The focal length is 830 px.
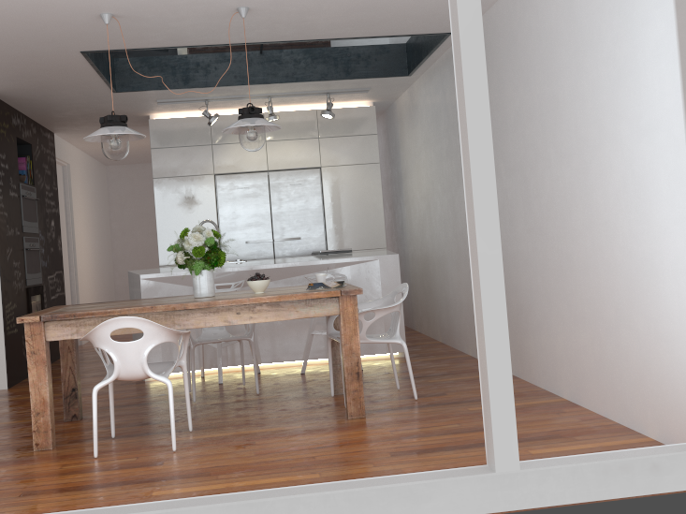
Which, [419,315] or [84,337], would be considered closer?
[84,337]

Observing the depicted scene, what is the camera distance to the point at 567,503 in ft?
9.94

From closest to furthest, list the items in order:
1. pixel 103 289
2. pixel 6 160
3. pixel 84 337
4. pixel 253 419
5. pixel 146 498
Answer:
pixel 146 498 → pixel 84 337 → pixel 253 419 → pixel 6 160 → pixel 103 289

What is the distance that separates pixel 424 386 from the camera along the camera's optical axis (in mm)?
5611

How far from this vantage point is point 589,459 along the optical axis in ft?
9.76

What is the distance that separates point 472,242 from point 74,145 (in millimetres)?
8596

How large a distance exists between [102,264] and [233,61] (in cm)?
557

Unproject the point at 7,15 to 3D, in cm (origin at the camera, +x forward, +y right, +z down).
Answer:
(487, -200, -144)

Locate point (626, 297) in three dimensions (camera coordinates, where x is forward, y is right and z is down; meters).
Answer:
(3.96, 1.34, 0.19)

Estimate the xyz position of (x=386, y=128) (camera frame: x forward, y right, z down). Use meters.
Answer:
(9.68, 0.51, -1.50)

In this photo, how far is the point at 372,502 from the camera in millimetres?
2944

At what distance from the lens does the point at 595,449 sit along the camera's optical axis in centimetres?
372

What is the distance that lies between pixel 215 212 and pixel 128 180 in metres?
4.90

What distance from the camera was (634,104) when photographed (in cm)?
370

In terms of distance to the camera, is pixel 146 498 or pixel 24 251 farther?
pixel 24 251

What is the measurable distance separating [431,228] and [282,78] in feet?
6.49

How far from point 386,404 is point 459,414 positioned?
0.57 meters

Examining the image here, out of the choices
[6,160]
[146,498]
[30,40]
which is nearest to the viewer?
[146,498]

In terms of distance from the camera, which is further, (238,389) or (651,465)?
(238,389)

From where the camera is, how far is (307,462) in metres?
3.89

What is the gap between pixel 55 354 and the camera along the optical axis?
874 centimetres

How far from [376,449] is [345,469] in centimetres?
34

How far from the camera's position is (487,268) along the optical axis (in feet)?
9.48
